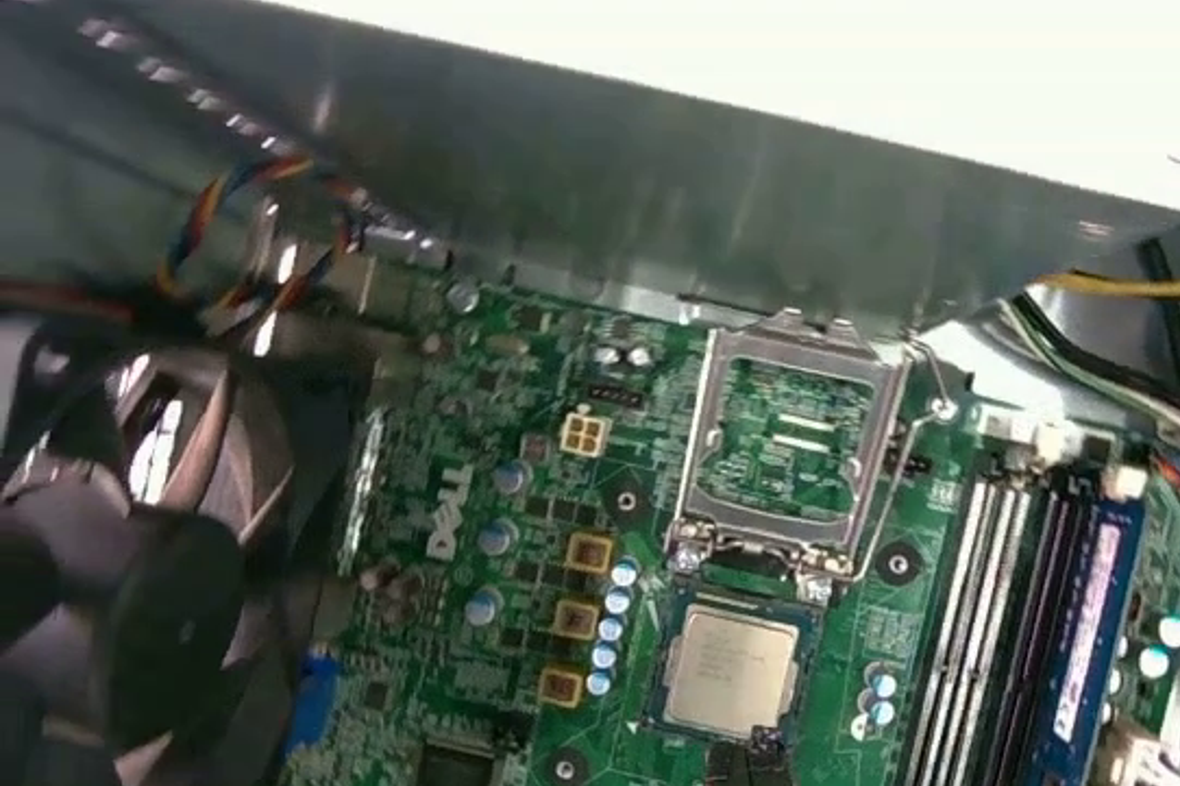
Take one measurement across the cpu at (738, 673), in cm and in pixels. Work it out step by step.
True size ~ 3.3 cm
Opposite edges: (672, 657), (794, 688)
Size in pixels = sqrt((794 - 672)**2 + (688 - 657)**2) = 126 px
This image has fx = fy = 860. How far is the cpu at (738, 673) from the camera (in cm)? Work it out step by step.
Distance from the camera = focal length * true size / size in pixels = 860 * 3.3 / 126 = 22.5 cm
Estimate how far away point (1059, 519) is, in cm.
22.5
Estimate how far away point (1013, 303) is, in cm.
22.0
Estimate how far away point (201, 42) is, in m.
0.110
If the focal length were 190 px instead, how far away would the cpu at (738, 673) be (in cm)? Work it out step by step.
Distance from the camera = focal length * true size / size in pixels = 190 * 3.3 / 126 = 5.0 cm
